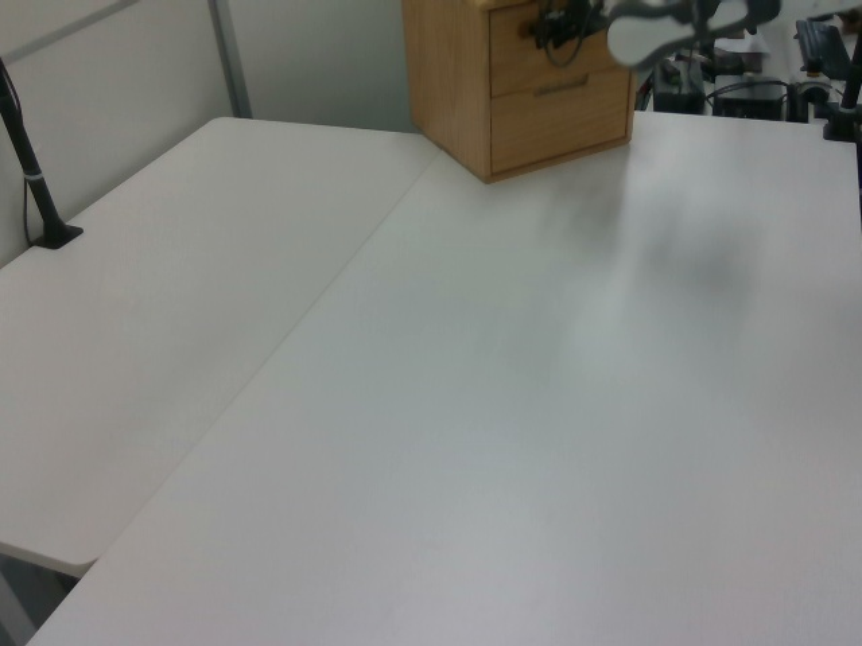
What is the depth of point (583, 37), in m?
1.41
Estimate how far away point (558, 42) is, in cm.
143.7
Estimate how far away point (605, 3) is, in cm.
123.9
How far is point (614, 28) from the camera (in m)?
1.14
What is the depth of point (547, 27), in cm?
133.6
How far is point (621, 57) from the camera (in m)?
1.16
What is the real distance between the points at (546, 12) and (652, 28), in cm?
27.2
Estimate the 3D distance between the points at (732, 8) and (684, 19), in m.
0.06
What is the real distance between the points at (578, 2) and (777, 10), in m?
0.37
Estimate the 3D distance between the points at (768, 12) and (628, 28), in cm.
18.9
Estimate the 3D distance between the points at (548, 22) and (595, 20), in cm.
7.9
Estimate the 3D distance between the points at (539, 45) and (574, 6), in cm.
13.0
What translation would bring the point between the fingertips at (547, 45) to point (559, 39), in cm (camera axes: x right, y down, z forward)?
2.0, -0.7, -0.8
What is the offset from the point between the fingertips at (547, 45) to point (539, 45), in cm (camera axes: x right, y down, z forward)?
-1.7, 0.8, -2.3
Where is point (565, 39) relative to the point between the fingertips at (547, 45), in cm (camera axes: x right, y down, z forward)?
2.7, -0.2, -2.2
